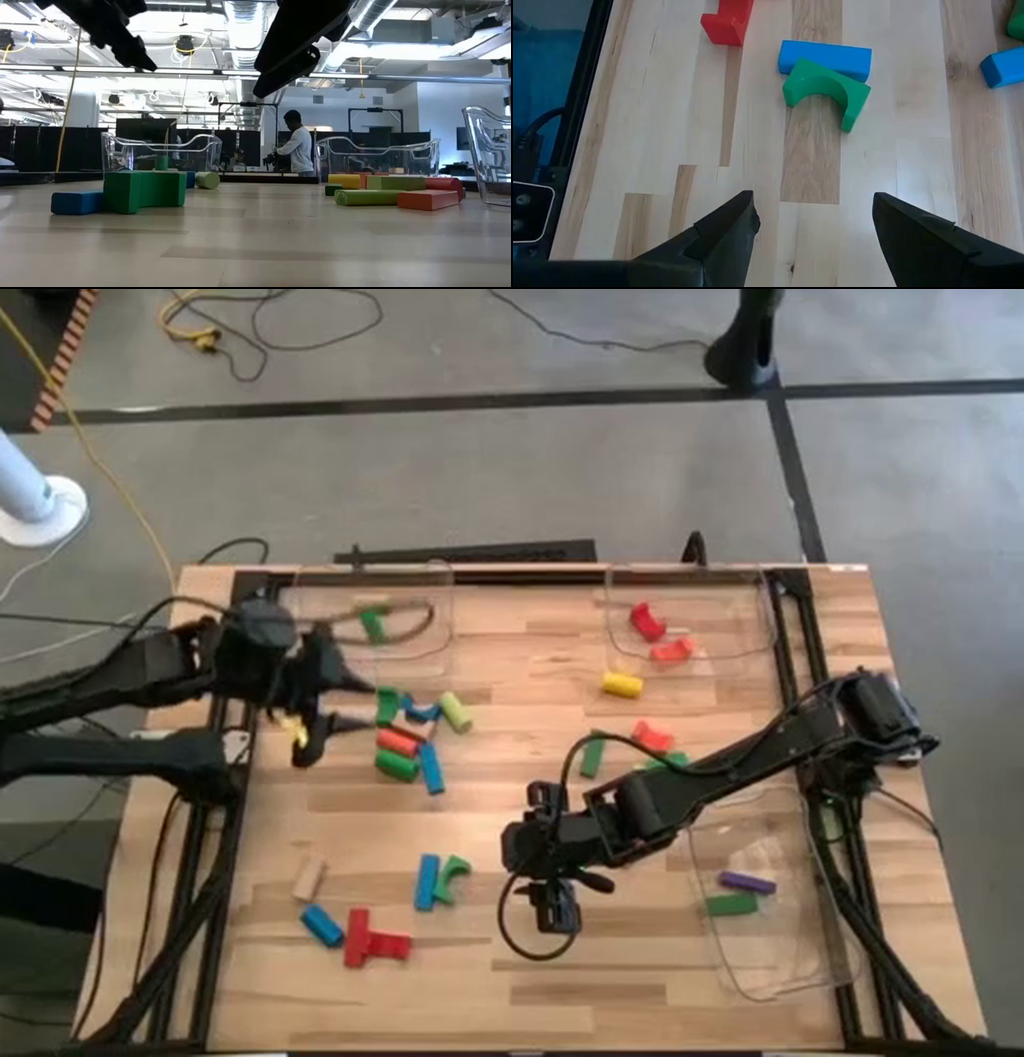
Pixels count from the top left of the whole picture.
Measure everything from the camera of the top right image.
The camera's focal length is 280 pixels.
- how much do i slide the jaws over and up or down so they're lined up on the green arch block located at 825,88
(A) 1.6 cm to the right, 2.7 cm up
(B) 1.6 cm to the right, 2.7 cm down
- (A) 1.6 cm to the right, 2.7 cm up
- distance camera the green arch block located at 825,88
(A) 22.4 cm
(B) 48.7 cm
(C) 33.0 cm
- (A) 22.4 cm
